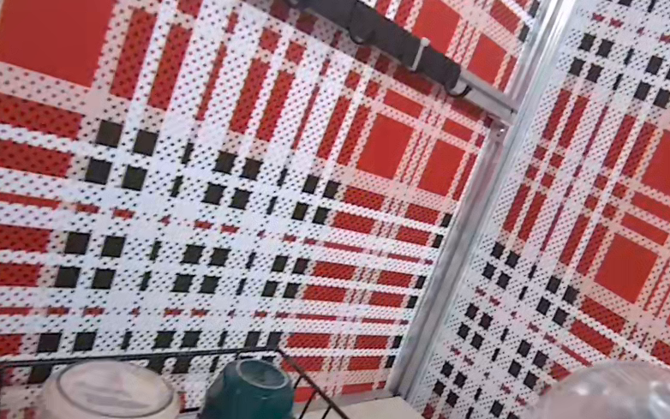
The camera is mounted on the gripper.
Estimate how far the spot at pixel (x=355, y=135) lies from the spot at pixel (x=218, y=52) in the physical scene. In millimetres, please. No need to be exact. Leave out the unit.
189

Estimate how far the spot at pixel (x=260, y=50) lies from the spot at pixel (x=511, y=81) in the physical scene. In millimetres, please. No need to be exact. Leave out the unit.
398

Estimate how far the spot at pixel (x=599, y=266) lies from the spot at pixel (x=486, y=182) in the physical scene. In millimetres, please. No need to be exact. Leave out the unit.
216

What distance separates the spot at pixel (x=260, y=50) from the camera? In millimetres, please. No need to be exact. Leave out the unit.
622

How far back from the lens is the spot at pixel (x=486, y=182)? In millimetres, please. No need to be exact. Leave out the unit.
874

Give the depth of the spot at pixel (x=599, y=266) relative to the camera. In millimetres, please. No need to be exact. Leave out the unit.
742

